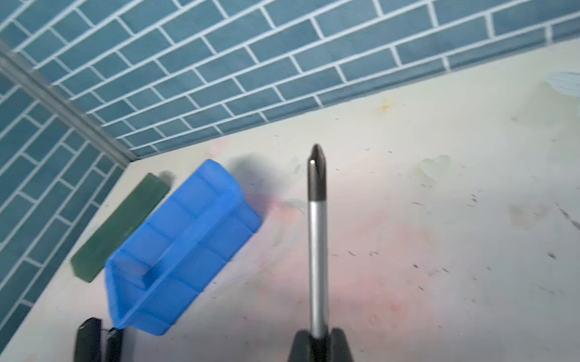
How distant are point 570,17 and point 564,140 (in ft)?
0.585

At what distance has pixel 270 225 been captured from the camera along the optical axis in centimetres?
45.4

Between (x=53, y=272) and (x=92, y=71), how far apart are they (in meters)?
0.399

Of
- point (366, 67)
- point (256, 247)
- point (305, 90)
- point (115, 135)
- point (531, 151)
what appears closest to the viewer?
point (531, 151)

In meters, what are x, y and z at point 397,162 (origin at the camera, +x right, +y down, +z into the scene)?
(0.132, -0.021, 0.398)

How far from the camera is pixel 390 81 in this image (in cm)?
51.1

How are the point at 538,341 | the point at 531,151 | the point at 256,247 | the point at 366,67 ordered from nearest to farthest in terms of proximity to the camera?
the point at 538,341, the point at 531,151, the point at 256,247, the point at 366,67

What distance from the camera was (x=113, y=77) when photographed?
0.674 metres

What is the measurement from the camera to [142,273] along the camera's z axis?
1.695 feet

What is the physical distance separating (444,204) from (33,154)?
0.786 metres

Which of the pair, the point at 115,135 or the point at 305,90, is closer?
the point at 305,90

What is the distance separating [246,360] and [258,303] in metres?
0.054

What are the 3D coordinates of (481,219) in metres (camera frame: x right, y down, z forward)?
(0.181, 0.033, 0.304)

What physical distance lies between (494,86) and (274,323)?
36.1 centimetres

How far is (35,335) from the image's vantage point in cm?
61.0

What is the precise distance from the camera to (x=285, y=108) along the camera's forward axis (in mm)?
621

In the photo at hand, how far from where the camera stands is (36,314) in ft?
2.126

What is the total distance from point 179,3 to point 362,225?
41.0 cm

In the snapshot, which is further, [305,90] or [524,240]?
[305,90]

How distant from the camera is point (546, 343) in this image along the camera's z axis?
9.11 inches

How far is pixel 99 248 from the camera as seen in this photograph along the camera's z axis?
0.617m

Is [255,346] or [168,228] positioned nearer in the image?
[255,346]

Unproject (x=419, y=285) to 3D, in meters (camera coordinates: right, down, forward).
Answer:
(0.119, 0.088, 0.302)
